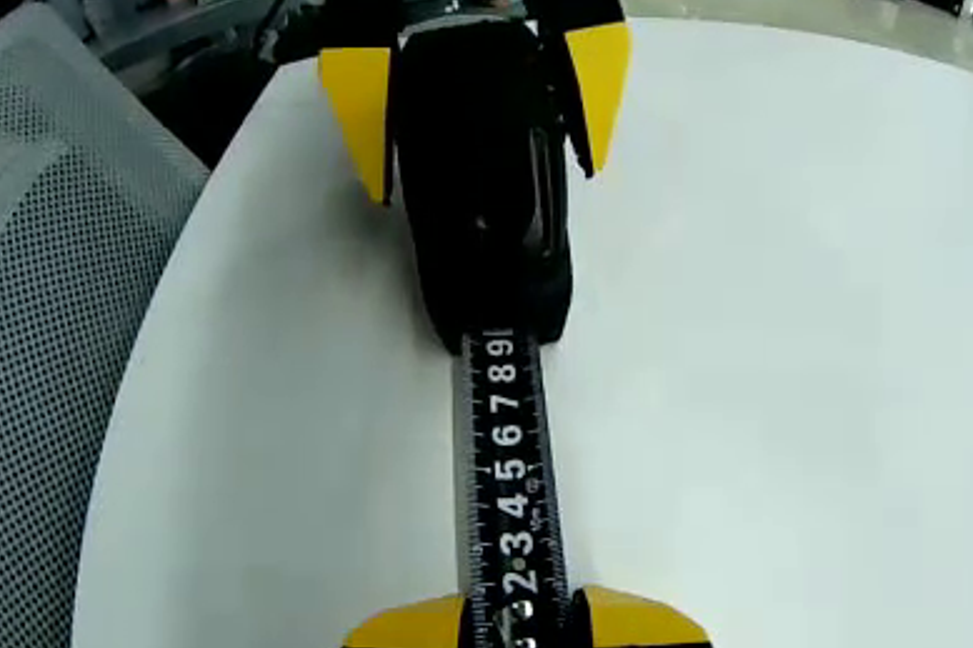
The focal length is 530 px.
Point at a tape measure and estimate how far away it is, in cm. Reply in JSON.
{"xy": [519, 591], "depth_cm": 11.8}
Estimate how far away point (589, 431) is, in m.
0.15
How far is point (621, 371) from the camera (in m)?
0.16
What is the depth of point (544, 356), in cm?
16.9
